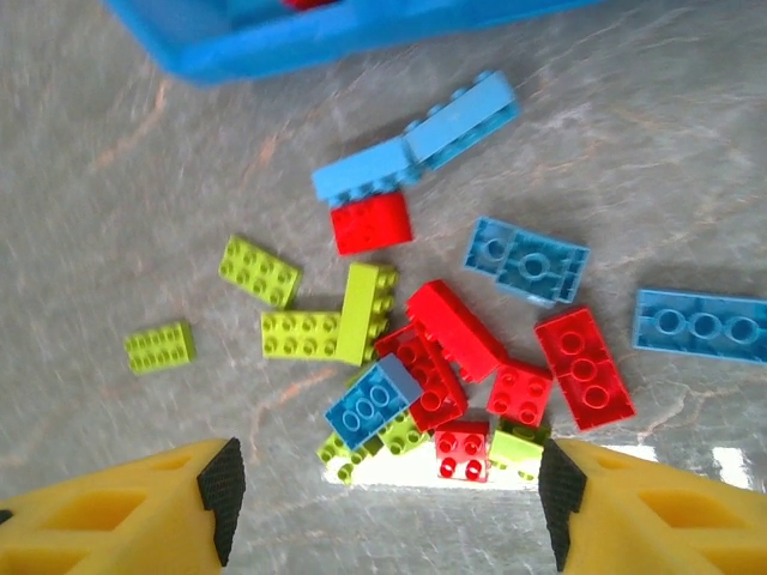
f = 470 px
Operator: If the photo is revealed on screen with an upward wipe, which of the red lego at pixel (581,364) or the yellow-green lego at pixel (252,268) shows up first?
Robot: the red lego
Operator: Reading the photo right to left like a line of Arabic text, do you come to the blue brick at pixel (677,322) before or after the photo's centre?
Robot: before
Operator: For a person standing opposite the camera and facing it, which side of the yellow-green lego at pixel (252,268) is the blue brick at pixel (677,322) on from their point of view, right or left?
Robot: left
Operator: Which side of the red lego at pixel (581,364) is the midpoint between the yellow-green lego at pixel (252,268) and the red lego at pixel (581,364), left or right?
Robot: left
